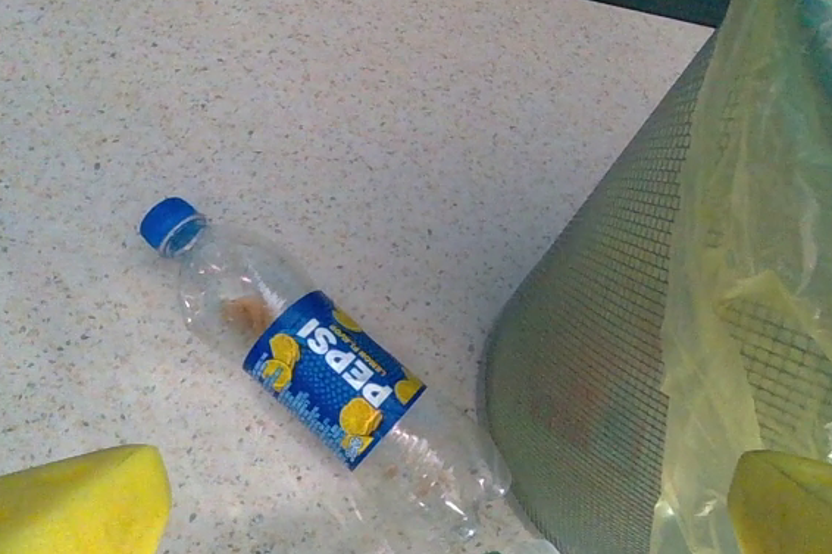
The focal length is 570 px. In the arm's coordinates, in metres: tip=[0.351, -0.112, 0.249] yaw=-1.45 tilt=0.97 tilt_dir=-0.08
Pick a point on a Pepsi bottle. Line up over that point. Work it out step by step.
Pepsi bottle: at (315, 365)
Spot straight below the gripper: (321, 531)
Error right in the picture ≈ -0.015 m
Error up in the picture ≈ 0.070 m
Picture right, in the arm's axes = (cos(yaw), sin(yaw)) = (cos(-1.45), sin(-1.45)) = (0.121, -0.993)
Picture up, in the arm's axes = (-sin(yaw), cos(yaw)) = (0.993, 0.121)
Move = error right · picture right + error up · picture up = -0.015 · (0.121, -0.993) + 0.070 · (0.993, 0.121) = (0.068, 0.023) m
Target = tip + move = (0.351, -0.112) + (0.068, 0.023) = (0.419, -0.089) m
Length of the move = √(0.068² + 0.023²) = 0.072 m
Already lined up (within 0.02 m)? 0.072 ≥ 0.02, so no
